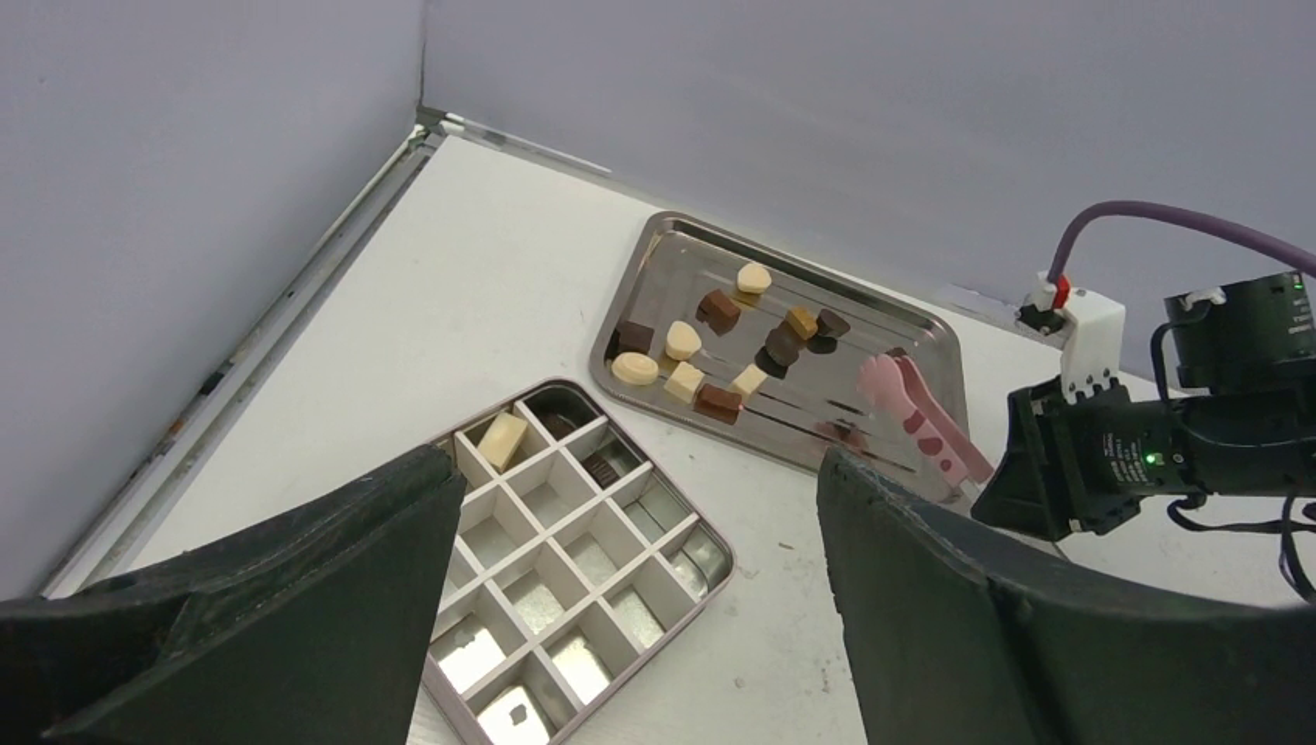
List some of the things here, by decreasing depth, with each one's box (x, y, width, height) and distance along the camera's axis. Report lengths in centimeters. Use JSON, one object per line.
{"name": "silver metal tray", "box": [590, 213, 378, 288], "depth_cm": 67.2}
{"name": "white chocolate", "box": [737, 262, 34, 33], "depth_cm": 65.9}
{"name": "brown chocolate", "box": [816, 309, 34, 29], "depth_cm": 65.8}
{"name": "brown chocolate", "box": [785, 306, 33, 35], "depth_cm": 64.2}
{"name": "brown chocolate", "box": [697, 290, 43, 45], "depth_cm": 63.1}
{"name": "brown chocolate", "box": [764, 323, 38, 43], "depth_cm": 62.6}
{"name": "white chocolate", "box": [666, 321, 35, 39], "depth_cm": 57.8}
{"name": "white chocolate", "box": [729, 363, 38, 36], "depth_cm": 57.4}
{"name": "dark chocolate", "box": [607, 321, 46, 38], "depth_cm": 57.0}
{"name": "brown chocolate", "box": [694, 383, 48, 41], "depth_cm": 55.6}
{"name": "white chocolate", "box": [664, 362, 41, 42], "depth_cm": 55.6}
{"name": "white chocolate", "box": [611, 352, 47, 34], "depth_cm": 55.0}
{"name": "dark chocolate", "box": [580, 453, 39, 36], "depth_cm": 45.9}
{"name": "white chocolate", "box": [476, 413, 52, 60], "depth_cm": 43.8}
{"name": "silver metal tray", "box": [422, 380, 312, 365], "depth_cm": 39.0}

